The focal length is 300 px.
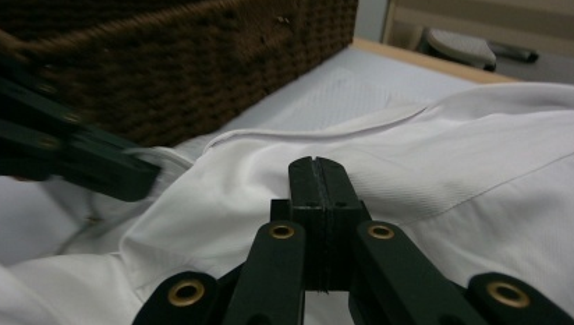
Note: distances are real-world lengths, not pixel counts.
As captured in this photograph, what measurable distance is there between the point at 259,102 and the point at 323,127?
8.1cm

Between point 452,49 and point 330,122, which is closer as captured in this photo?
point 330,122

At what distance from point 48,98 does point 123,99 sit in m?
0.059

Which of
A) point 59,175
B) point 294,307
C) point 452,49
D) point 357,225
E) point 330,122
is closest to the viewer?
point 294,307

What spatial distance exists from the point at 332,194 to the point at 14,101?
144mm

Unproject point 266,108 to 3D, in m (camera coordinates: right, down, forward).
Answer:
(-0.021, -0.058, 0.325)

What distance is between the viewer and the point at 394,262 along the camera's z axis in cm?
6.0

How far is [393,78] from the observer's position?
36.8 cm

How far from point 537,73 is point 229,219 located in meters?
1.986

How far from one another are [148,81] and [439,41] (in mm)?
1757

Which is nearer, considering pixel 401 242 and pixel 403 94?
pixel 401 242

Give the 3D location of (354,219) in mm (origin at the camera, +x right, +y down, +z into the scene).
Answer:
(18, 15, 78)

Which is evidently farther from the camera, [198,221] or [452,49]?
[452,49]

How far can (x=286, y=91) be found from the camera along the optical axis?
350 millimetres

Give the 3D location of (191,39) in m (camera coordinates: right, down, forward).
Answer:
(-0.072, -0.093, 0.228)

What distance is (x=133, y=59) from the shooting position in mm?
201

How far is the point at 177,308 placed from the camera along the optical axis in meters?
0.052

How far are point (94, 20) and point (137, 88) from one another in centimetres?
27.8

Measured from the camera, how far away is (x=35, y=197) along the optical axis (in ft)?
0.794

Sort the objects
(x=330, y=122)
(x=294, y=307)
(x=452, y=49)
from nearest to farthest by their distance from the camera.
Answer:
(x=294, y=307), (x=330, y=122), (x=452, y=49)

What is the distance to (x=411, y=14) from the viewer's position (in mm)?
1379

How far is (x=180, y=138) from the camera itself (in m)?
0.265

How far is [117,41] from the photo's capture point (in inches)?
7.32
